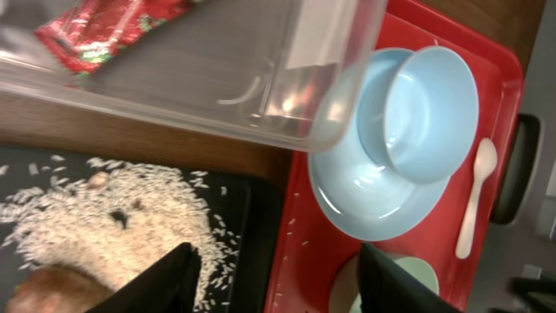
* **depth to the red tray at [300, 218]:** 0.265 metres
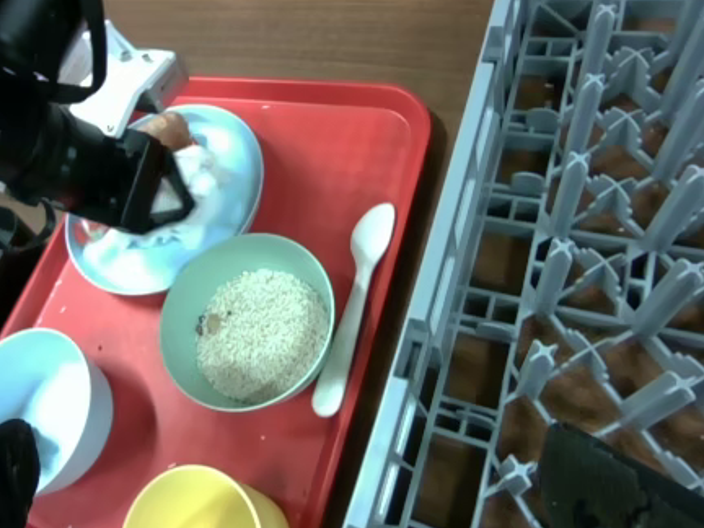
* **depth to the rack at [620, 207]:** 0.340 metres
